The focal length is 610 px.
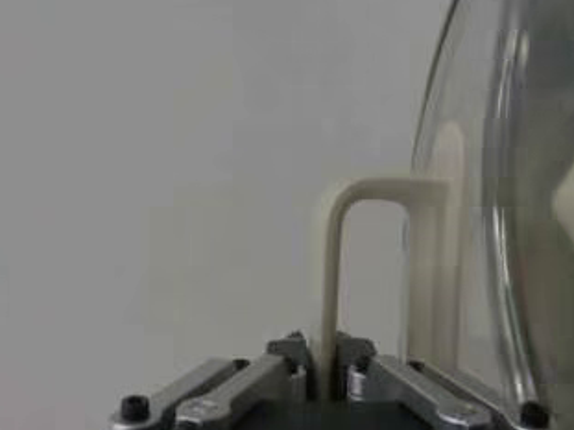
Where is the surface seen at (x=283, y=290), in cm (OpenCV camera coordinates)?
(-0.3, 6.2, 50.3)

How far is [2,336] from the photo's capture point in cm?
50.6

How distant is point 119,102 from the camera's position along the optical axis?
0.509 m

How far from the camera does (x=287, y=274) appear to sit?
19.79 inches

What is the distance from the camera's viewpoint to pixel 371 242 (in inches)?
19.81

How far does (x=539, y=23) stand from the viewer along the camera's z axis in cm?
29.1

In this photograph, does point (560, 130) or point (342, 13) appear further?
point (342, 13)

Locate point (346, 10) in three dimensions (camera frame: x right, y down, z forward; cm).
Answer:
(5.0, -17.1, 50.2)

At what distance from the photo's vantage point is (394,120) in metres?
0.501

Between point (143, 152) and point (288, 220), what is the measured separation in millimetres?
135

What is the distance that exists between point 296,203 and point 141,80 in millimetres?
167

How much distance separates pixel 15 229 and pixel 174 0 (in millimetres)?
233

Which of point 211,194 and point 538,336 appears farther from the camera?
point 211,194

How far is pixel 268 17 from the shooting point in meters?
0.504

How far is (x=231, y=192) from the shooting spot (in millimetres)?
506

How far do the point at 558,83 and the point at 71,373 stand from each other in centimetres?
42.3

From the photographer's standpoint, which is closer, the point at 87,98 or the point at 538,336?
the point at 538,336

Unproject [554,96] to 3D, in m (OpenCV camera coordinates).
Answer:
(0.133, -0.059, 0.297)

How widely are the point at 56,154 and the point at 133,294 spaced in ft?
0.440

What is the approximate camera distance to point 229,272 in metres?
0.504

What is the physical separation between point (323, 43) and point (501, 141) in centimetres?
23.8
